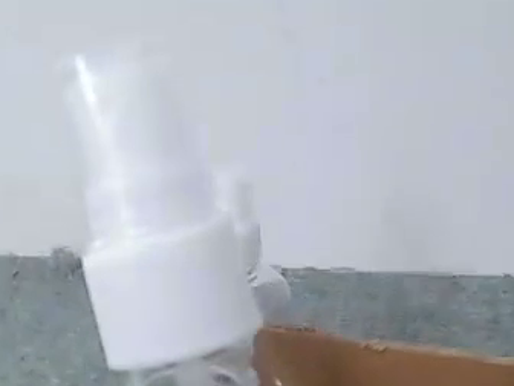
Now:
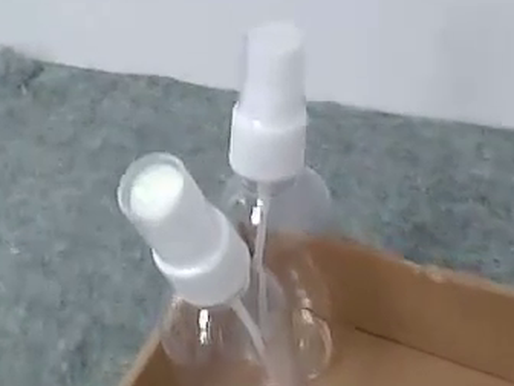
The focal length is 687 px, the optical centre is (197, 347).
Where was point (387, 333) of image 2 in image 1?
out of view
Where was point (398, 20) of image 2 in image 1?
[349, 201]
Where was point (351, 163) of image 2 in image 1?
[324, 305]
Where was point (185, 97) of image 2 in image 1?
hidden
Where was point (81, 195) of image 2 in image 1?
hidden
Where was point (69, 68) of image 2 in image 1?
hidden
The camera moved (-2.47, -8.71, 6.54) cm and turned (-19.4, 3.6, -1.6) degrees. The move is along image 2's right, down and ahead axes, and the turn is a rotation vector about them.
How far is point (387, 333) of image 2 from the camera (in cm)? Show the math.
Match in image 1: out of view, so can't triangulate
Depth ≈ 31.2 cm
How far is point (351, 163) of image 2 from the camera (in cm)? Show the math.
Match in image 1: (324, 305)
Lens distortion: small
Without the rotation = (324, 305) rotated by (19.4, -3.6, 1.6) degrees = (293, 62)
Shift in y = 62 − 163 = -101 px
Pixels from centre = 62 − 347 = -285 px
Depth = (focal length × move down − pixels from centre × move ahead) / shift = (687 × (-8.71) − (-285) × 6.54) / (-101) = (-5983.77 − (-1863.9)) / (-101) = -4119.87 / (-101) = 40.8 cm
